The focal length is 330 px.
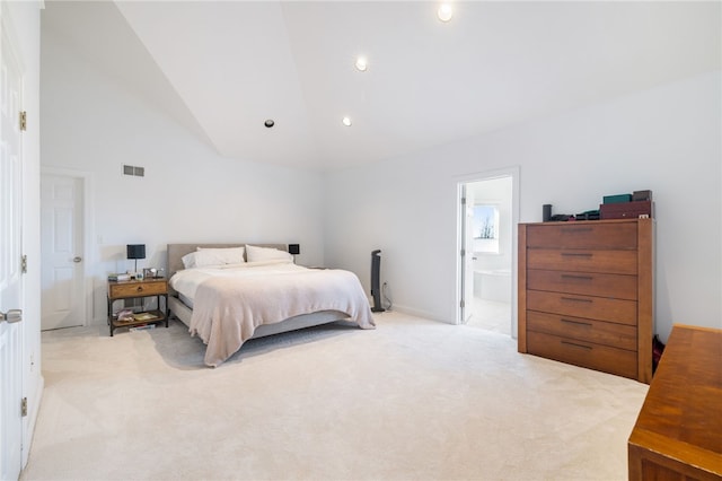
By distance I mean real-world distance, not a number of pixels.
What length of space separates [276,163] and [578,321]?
5.12m

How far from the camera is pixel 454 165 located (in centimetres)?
434

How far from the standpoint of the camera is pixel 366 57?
3.55 m

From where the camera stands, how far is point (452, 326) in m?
4.25

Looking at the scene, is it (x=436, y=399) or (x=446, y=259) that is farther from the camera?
(x=446, y=259)

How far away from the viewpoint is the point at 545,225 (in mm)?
3070

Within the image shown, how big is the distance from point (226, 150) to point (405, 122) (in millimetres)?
2957

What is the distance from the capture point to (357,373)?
110 inches

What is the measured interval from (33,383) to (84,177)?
3.13m

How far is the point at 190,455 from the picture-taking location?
1735mm

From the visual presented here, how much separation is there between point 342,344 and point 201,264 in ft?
8.13

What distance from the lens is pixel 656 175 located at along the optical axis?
280cm

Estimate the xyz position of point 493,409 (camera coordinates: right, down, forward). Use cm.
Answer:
(89, 113, 219)

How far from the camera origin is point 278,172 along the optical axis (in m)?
6.10

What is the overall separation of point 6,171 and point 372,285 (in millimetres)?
4214

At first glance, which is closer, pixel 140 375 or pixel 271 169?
pixel 140 375

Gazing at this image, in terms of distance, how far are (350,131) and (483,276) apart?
373cm

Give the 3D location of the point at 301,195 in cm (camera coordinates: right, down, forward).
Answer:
(-116, -87, 641)

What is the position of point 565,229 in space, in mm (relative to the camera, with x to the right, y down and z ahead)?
(1848, -97, 2957)

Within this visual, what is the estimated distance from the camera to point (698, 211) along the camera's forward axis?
261 cm

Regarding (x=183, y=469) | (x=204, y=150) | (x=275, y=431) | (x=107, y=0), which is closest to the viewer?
(x=183, y=469)

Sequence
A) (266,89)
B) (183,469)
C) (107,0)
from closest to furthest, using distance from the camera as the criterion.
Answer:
(183,469), (107,0), (266,89)
